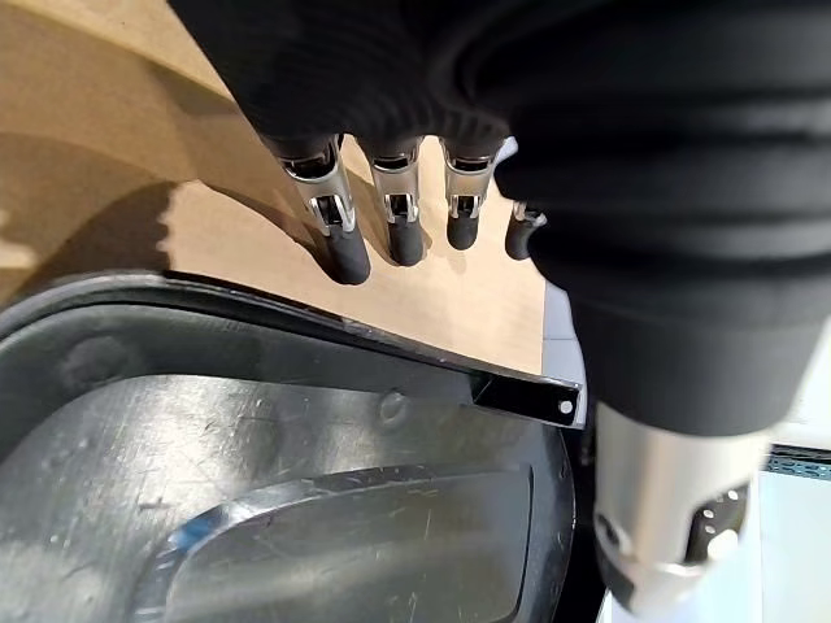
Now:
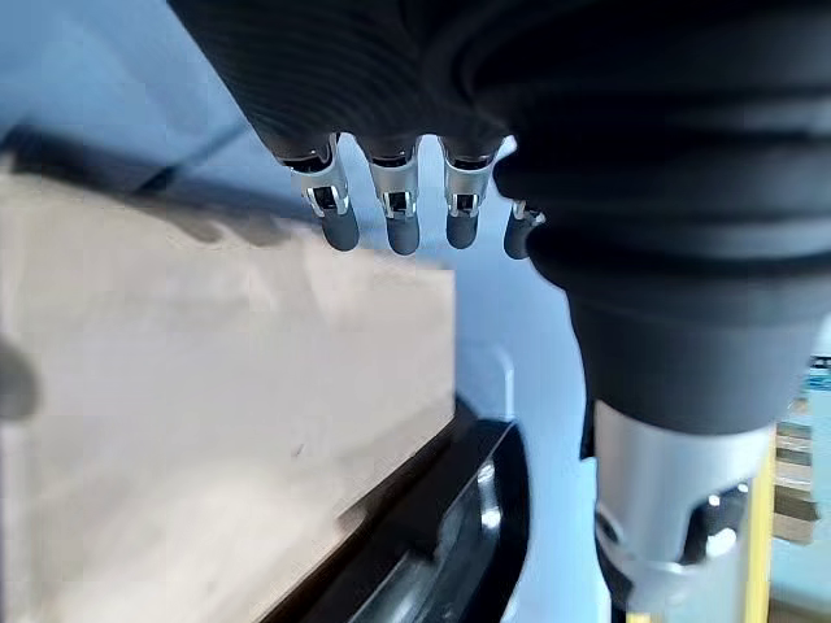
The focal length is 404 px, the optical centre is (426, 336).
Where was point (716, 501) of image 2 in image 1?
on the gripper
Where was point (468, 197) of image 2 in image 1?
on the gripper
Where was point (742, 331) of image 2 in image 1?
on the gripper
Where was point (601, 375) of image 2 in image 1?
on the gripper
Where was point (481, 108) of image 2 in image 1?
on the gripper
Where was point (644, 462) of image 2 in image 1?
on the gripper
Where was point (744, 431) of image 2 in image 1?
on the gripper
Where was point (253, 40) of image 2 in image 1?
on the gripper
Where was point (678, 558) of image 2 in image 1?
on the gripper
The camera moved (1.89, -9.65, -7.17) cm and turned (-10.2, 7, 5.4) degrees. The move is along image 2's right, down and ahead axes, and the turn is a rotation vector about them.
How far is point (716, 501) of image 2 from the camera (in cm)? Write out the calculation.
Match in image 1: it moves with the camera, so can't triangulate
Depth: about 6.4 cm
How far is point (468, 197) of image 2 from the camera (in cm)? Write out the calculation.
Match in image 1: it moves with the camera, so can't triangulate
Depth: about 15.2 cm
